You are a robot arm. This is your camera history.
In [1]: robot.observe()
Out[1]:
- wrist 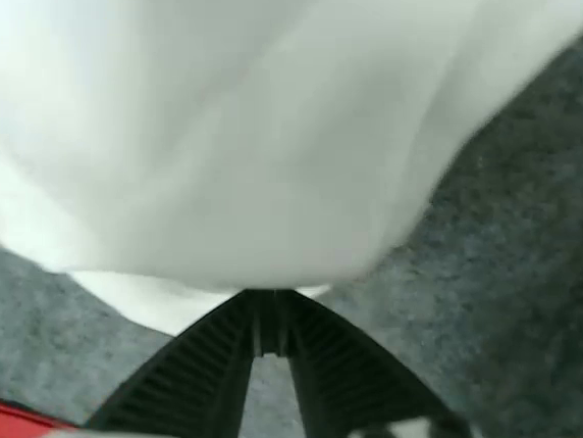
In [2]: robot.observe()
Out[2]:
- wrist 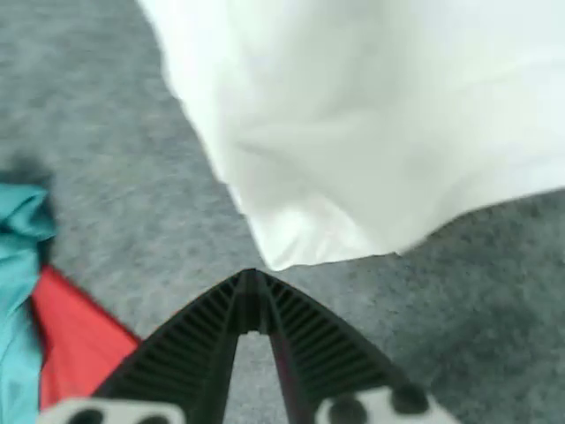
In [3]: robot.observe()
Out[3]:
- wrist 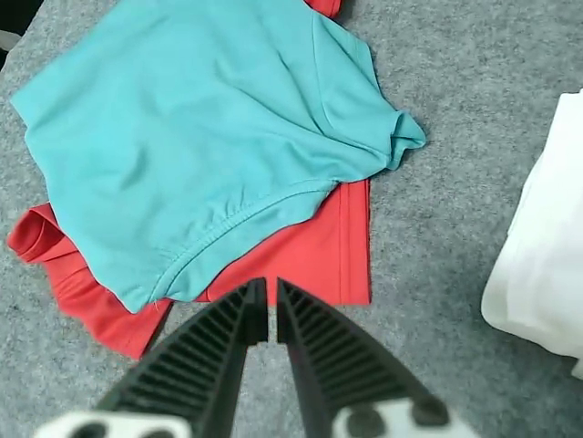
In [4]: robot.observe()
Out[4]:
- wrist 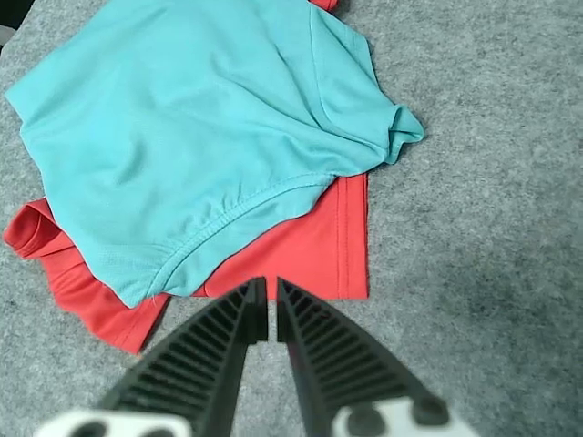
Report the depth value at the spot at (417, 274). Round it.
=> 25 cm.
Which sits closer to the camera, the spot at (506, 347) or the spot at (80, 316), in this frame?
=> The spot at (506, 347).
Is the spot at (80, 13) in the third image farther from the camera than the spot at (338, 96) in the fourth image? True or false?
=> True.
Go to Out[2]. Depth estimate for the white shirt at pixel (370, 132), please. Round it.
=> 17 cm.
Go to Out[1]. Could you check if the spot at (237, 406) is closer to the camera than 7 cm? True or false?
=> False.
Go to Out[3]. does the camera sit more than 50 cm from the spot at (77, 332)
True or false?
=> False.
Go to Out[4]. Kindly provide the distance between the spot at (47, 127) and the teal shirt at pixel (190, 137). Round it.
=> 12 cm.
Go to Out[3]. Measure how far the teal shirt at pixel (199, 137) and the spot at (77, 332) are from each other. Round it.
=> 16 cm.
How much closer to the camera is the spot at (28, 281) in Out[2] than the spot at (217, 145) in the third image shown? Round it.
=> 10 cm.
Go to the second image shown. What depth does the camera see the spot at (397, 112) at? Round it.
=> 17 cm.
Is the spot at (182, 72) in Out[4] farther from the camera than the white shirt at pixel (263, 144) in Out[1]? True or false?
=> True.
